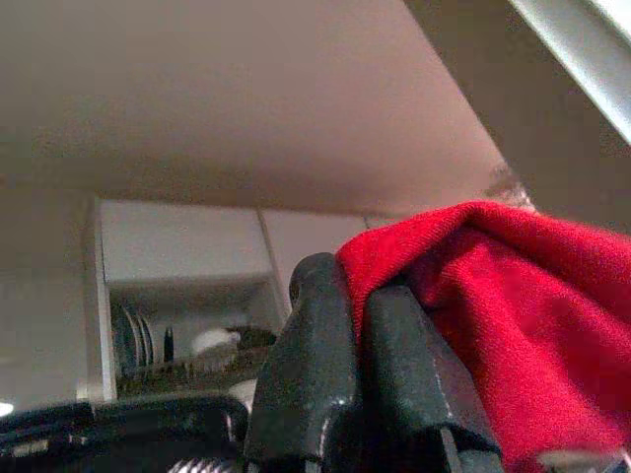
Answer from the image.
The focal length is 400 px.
Operator: i need the depth for the spot at (569, 234)
Round it.
Robot: 0.08 metres or so.
Operator: i need the depth for the spot at (423, 232)
Round it.
Robot: 0.08 metres or so.
Operator: i need the depth for the spot at (384, 274)
Round it.
Robot: 0.08 metres or so.
Operator: i need the depth for the spot at (560, 404)
Round it.
Robot: 0.07 metres or so.
Operator: i need the depth for the spot at (293, 317)
Round it.
Robot: 0.07 metres or so.
Operator: i need the depth for the spot at (318, 307)
Round it.
Robot: 0.07 metres or so.
Operator: depth of the spot at (306, 350)
Round it.
Robot: The camera is 0.06 metres from the spot at (306, 350).
